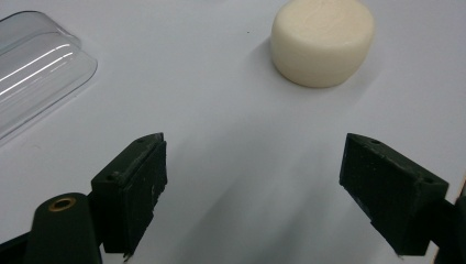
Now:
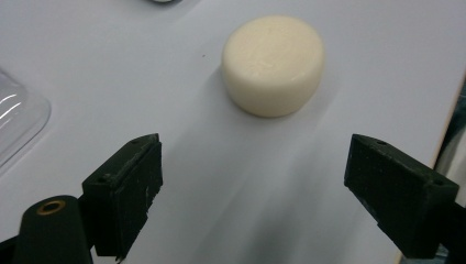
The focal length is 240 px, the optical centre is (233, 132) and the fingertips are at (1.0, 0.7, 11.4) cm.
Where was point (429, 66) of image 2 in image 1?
out of view
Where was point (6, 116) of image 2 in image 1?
[57, 62]
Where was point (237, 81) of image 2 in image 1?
[289, 43]
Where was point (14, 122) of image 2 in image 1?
[64, 71]
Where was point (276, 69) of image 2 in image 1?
[328, 35]
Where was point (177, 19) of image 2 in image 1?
out of view
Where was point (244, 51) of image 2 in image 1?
[297, 18]
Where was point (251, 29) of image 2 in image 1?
[304, 1]
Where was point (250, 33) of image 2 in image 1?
[303, 4]
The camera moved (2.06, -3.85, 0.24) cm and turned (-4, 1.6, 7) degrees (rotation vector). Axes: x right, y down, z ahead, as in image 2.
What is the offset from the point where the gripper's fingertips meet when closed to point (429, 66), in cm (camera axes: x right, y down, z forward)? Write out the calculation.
In image 1: out of view, so can't triangulate
Estimated depth ≈ 17.2 cm
Right of the camera ≈ 14.3 cm
Down from the camera ≈ -4.8 cm
Offset = (right, down, depth) - fingertips = (14.3, -4.8, 17.2) - (1.0, 0.7, 11.4) = (13.3, -5.5, 5.8) cm
If I closed now, would that point be between the fingertips? no
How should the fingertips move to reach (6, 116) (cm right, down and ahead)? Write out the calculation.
In image 1: (57, 62)
Lens distortion: small
Without the rotation = (57, 62) rotated by (4, -1.6, -7) degrees = (34, 65)
Disparity in y = 65 - 116 = -51 px
Pixels from centre = 65 - 132 = -67 px
Depth = (focal length · move down - pixels from centre · move ahead) / disparity = (240 · (-3.85) - (-67) · 0.24) / (-51) = (-924 - (-16.08)) / (-51) = -907.92 / (-51) = 17.8 cm
Right of the camera ≈ -17.1 cm
Down from the camera ≈ -1.2 cm
Offset = (right, down, depth) - fingertips = (-17.1, -1.2, 17.8) - (1.0, 0.7, 11.4) = (-18.1, -1.9, 6.4) cm
If I closed now, would that point be between the fingertips? no
